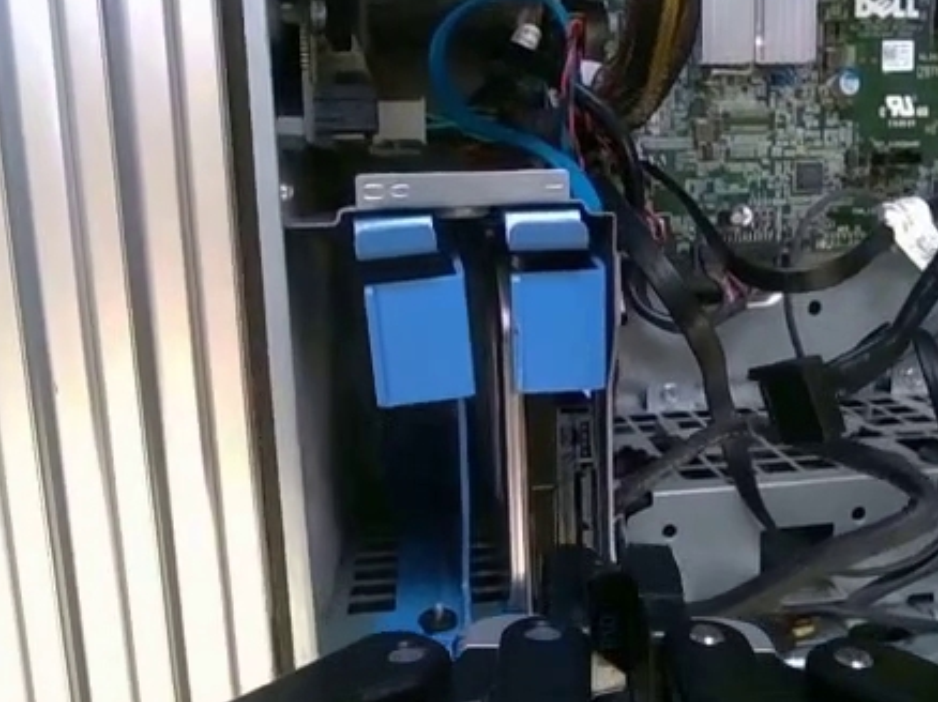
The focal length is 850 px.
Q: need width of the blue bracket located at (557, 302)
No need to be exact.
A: Roughly 20 millimeters
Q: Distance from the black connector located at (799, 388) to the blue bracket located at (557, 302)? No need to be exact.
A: Roughly 53 millimeters
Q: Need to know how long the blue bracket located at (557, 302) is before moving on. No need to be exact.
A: Roughly 38 millimeters
